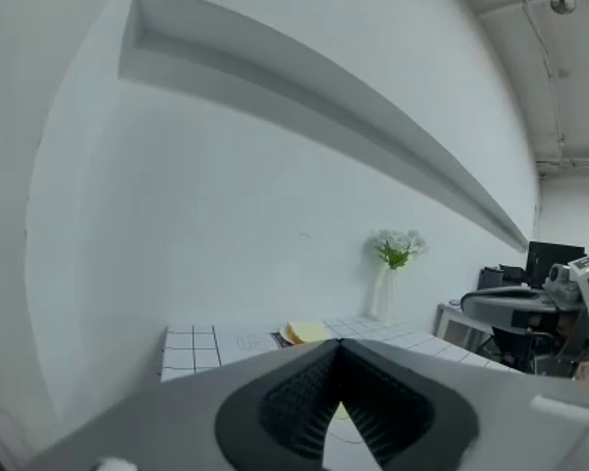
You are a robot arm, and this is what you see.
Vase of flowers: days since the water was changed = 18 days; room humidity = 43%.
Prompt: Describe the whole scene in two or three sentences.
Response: A wide-angle view shows a mostly white room with a long recess running along the wall above a surface with a black grid pattern. A white vase of white flowers with green leaves stands near the wall, and a yellowish item lies on the surface. On the right there is a cluttered area with a dark monitor and other equipment, and a gripper with dark jaws fills the bottom of the view.

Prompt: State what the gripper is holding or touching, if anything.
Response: Nothing clearly visible in its grip

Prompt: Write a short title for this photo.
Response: Gripper facing a white wall

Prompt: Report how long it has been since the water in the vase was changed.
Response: 18 days

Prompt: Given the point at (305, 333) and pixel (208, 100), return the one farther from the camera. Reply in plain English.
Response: The point at (305, 333) is farther.

